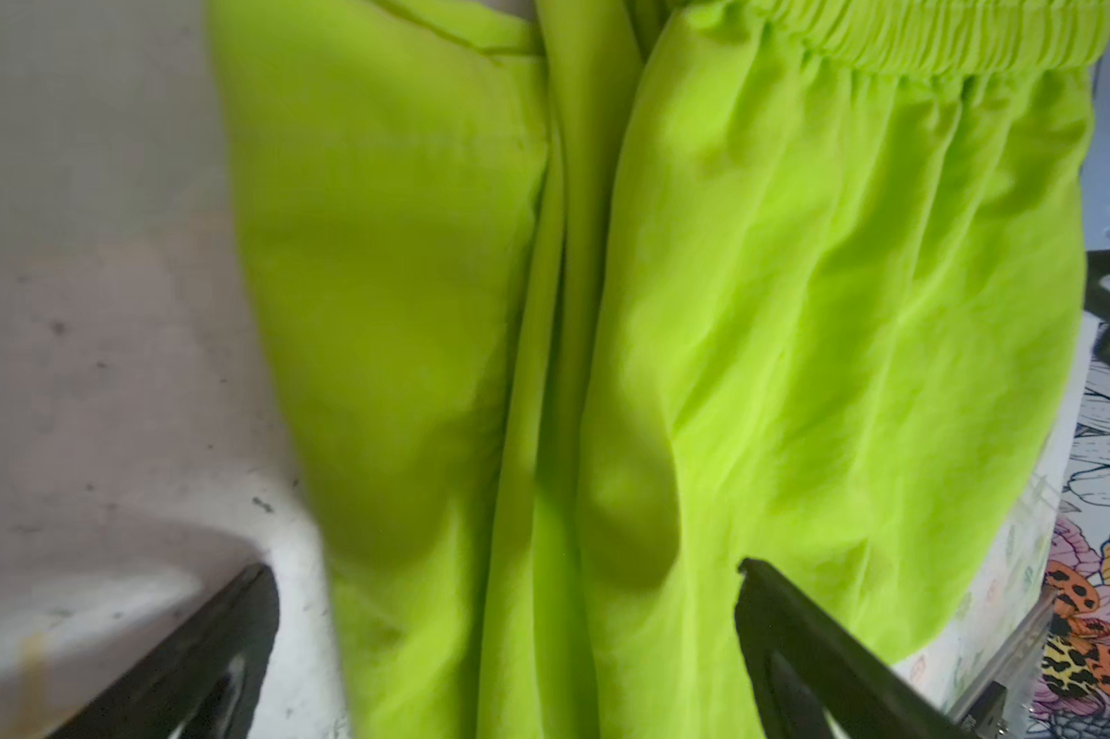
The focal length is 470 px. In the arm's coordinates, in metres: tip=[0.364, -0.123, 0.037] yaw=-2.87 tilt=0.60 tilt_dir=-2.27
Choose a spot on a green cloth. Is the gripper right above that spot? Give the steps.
Green cloth: pixel (669, 296)
Going straight down, the gripper lands at: (470, 553)
Gap right in the picture: about 0.040 m
Gap up in the picture: about 0.054 m
Picture right, in the arm's axes = (cos(yaw), sin(yaw)) = (cos(-2.87), sin(-2.87)) = (-0.963, -0.268)
Picture up, in the arm's axes = (-sin(yaw), cos(yaw)) = (0.268, -0.963)
Move = gap right * picture right + gap up * picture up = 0.040 * (-0.963, -0.268) + 0.054 * (0.268, -0.963) = (-0.024, -0.063) m
Goal = tip + move = (0.364, -0.123) + (-0.024, -0.063) = (0.340, -0.186) m
Length of the move = sqrt((-0.024)^2 + (-0.063)^2) = 0.067 m
Lined up (within 0.02 m)? 0.067 >= 0.02, so no
